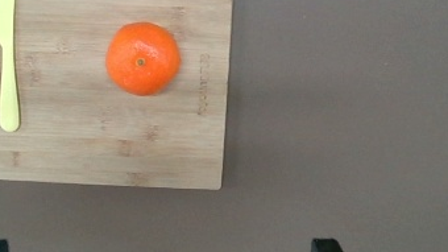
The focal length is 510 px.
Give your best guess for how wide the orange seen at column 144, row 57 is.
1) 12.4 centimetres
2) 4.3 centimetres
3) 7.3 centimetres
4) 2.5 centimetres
3) 7.3 centimetres
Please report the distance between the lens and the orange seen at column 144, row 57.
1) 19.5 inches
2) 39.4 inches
1) 19.5 inches
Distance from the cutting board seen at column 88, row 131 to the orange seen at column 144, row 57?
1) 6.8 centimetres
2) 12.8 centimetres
2) 12.8 centimetres
